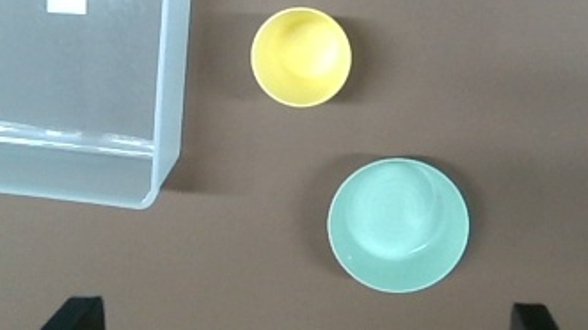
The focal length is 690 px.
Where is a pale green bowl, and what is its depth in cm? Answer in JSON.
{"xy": [397, 224], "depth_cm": 63.0}
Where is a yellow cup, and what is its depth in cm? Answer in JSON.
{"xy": [302, 55], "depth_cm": 60.8}
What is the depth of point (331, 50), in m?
0.60
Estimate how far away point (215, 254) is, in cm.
63.9
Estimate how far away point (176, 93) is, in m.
0.59
